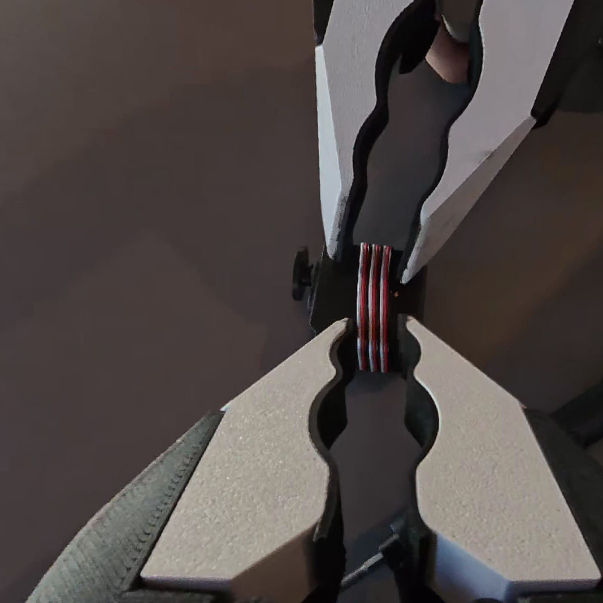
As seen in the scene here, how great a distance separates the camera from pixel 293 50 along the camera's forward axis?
26.1cm

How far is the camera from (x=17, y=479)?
0.168m

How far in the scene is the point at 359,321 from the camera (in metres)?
0.155

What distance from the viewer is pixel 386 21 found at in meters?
0.147

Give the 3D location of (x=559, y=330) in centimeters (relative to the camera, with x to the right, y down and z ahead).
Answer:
(10.7, 1.3, 17.0)

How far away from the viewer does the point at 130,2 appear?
28.6 cm

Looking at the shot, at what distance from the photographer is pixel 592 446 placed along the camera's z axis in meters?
0.147

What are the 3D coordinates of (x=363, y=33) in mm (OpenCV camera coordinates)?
(21, -79, 149)

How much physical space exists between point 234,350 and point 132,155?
110 millimetres

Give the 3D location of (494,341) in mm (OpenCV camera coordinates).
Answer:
(79, 17, 172)

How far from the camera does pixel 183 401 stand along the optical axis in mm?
174

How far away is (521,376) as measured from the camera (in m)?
0.163

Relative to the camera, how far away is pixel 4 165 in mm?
237
